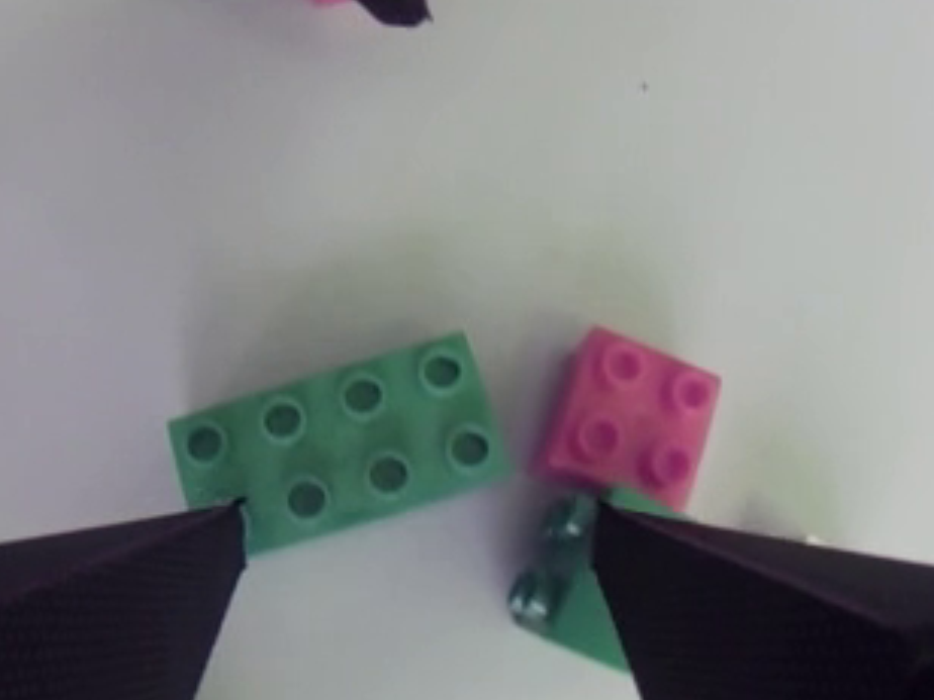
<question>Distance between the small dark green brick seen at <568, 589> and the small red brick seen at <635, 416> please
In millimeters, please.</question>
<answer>About 40 mm apart.</answer>
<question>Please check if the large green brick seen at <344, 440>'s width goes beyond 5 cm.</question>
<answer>No</answer>
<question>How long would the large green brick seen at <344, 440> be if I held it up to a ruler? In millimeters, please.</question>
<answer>Looks like 61 mm.</answer>
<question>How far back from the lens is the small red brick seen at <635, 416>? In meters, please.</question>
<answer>Roughly 0.135 m from the viewpoint.</answer>
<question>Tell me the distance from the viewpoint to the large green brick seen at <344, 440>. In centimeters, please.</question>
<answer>I'd say 12.9 cm.</answer>
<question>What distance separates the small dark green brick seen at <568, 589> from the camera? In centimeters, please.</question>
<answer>I'd estimate 11.3 cm.</answer>
